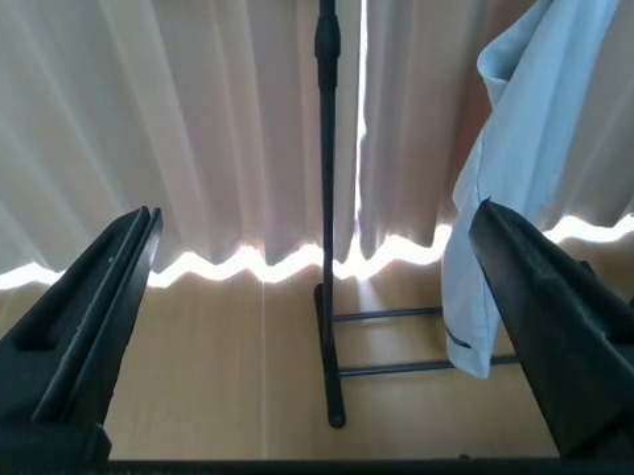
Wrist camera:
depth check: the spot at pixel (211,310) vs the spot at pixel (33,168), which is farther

The spot at pixel (211,310)

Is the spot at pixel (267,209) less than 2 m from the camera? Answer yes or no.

Yes

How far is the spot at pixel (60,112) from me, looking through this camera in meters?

~0.895 m

